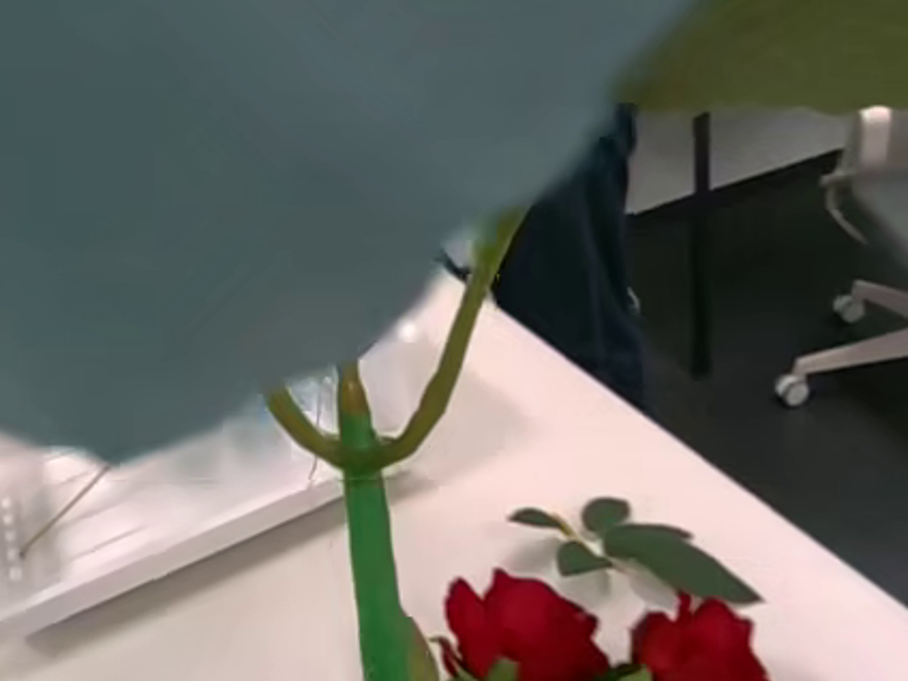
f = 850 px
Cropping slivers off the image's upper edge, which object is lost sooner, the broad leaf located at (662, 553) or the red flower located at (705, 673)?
the broad leaf

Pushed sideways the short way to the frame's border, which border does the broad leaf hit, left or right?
right

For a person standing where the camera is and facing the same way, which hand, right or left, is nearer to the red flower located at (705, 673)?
right

